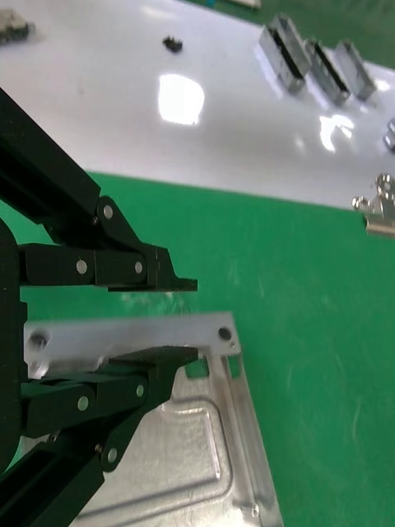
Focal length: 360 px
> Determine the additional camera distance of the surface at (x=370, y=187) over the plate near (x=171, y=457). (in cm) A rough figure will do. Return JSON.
{"estimate_cm": 36}
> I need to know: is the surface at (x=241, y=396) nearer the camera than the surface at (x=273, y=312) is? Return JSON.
{"estimate": true}
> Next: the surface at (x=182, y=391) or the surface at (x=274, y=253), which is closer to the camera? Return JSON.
{"estimate": "surface at (x=182, y=391)"}
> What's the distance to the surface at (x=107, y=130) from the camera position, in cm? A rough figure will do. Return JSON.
{"estimate_cm": 41}
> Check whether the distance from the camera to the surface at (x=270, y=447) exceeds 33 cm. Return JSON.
{"estimate": false}
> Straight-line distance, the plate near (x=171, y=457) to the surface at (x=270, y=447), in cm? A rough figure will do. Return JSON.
{"estimate_cm": 6}
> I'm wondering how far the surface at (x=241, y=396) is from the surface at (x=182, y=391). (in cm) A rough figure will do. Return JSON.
{"estimate_cm": 4}
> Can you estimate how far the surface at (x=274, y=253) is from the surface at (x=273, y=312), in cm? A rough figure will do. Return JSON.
{"estimate_cm": 5}
